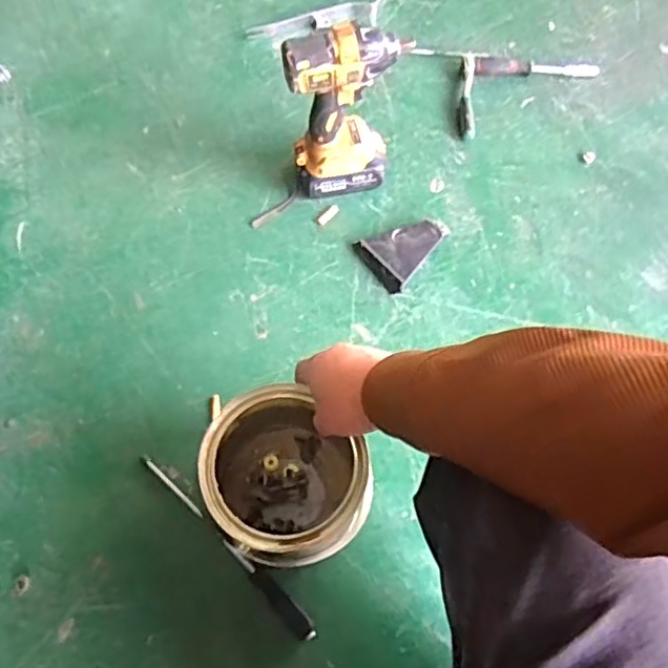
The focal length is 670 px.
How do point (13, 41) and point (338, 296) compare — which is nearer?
point (338, 296)

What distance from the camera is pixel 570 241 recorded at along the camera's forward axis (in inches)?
35.51

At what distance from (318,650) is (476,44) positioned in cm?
89.1

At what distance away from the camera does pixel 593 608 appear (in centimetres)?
40.8

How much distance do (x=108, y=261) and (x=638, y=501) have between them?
0.741 metres

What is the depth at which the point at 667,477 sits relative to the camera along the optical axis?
1.044 feet

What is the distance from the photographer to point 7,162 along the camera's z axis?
953 mm

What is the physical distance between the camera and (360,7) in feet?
3.427

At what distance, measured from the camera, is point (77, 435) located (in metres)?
0.798

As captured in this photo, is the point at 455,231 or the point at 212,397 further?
the point at 455,231

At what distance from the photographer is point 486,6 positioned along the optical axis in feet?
3.523

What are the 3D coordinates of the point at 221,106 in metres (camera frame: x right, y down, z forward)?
(-0.168, -0.339, 0.993)

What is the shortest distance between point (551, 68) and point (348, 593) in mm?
813

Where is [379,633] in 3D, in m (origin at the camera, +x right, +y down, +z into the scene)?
(0.049, 0.320, 0.711)

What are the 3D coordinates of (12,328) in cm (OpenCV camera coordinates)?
(-41.4, -0.7, 85.6)

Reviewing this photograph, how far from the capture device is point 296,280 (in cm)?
88.2

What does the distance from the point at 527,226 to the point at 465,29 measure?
362 millimetres

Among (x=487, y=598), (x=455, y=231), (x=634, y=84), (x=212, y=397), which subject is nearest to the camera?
(x=487, y=598)

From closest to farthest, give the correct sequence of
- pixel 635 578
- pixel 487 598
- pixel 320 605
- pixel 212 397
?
pixel 635 578, pixel 487 598, pixel 320 605, pixel 212 397

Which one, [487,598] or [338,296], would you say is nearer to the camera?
[487,598]

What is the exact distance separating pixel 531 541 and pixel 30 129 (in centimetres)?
90.1

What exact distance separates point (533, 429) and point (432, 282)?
1.696 ft

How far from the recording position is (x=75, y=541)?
746 mm
